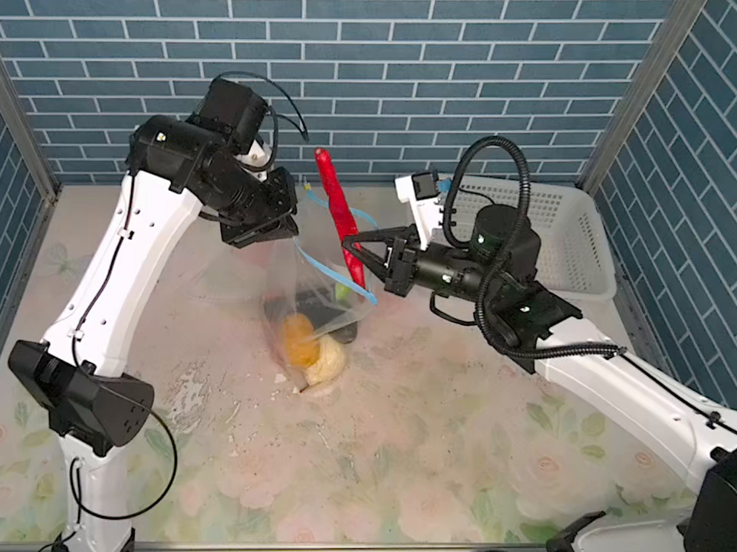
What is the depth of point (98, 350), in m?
0.475
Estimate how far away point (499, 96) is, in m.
1.096
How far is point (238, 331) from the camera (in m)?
1.011
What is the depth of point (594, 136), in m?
1.174
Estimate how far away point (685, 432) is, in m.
0.460
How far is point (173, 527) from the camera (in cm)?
80.4
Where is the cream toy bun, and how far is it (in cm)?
(330, 360), 90.2 cm
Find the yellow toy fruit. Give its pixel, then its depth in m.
(299, 343), 0.862 m
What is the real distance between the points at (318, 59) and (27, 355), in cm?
74.4
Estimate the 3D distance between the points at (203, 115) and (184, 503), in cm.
57.0
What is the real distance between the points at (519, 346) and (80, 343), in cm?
43.5
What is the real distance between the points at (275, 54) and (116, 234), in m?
0.629
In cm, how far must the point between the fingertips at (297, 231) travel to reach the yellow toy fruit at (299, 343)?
20.1
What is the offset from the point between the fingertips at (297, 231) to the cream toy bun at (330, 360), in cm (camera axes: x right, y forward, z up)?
5.2, 14.7, -20.5
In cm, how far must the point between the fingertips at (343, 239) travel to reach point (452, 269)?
14.5
